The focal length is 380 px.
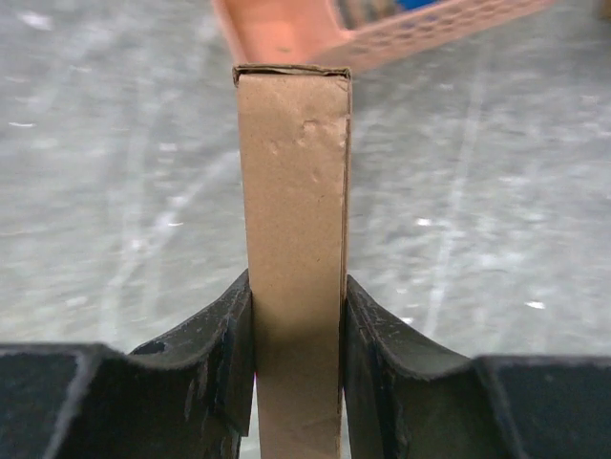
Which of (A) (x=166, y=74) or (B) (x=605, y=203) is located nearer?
(A) (x=166, y=74)

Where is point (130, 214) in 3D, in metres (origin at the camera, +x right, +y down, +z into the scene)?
(-0.143, -0.014, 0.306)

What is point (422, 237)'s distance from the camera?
0.353 metres

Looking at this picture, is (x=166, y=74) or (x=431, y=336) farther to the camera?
(x=431, y=336)

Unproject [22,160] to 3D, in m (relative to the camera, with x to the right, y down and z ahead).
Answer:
(-0.221, -0.056, 0.290)

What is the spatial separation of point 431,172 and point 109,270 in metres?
0.297

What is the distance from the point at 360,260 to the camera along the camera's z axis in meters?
0.343

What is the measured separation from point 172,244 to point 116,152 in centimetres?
8.6

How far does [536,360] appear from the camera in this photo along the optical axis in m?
0.033

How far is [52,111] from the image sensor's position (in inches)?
11.51

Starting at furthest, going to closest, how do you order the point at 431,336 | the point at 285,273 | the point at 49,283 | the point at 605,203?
the point at 605,203 → the point at 431,336 → the point at 49,283 → the point at 285,273

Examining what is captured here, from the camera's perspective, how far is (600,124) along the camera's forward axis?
1.262ft

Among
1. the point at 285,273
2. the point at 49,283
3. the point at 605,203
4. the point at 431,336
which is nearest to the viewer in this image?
the point at 285,273

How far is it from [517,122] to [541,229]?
0.110m

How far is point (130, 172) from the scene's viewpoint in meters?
0.305

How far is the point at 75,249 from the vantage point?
299mm

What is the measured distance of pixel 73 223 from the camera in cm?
29.8

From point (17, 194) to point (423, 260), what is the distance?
34.9 centimetres

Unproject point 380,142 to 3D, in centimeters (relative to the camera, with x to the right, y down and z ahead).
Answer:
(7.0, -8.2, 34.2)

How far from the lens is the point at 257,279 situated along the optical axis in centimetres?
11.1

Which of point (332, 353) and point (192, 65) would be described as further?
point (192, 65)

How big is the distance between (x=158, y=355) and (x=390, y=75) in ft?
1.104

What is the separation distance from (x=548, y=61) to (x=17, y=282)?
52.3 cm
